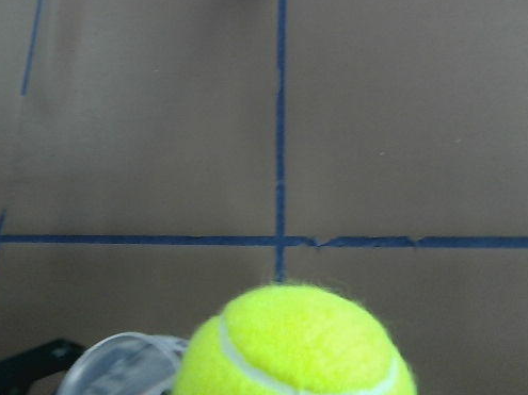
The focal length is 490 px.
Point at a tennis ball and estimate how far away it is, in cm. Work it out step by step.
Location: (284, 344)
Endpoints: (189, 344), (393, 344)
Size in the image = 393 - 189 = 204 px
Physical size: about 5.6 cm
Depth = focal length * physical size / size in the image = 490 * 5.6 / 204 = 13.5 cm
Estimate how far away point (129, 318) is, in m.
0.55
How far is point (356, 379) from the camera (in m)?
0.12
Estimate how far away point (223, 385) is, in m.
0.12
